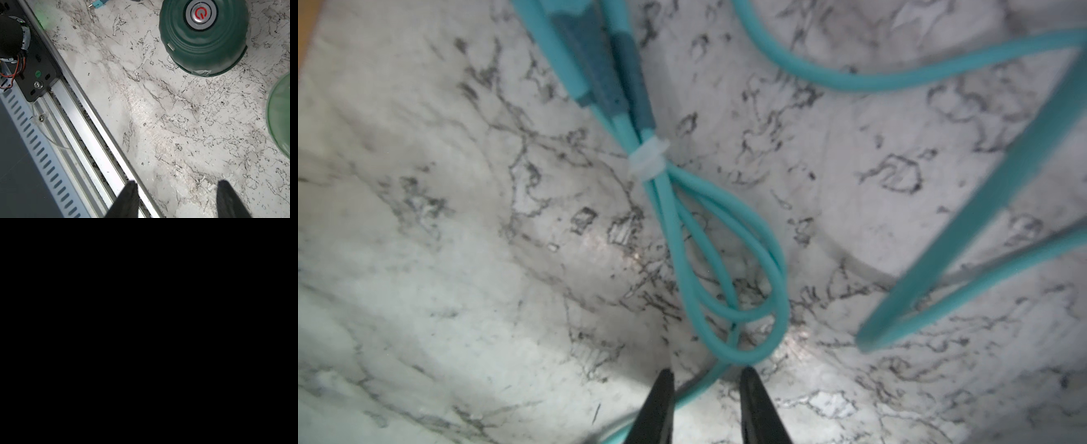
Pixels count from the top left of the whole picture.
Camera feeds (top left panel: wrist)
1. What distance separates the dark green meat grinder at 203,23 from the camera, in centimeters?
about 15.5 cm
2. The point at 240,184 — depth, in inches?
about 10.3 in
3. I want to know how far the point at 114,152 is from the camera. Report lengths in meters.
about 0.327 m
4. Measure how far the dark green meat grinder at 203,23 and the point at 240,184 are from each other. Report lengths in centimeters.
about 19.9 cm
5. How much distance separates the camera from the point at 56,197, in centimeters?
about 36.7 cm
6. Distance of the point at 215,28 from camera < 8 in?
yep
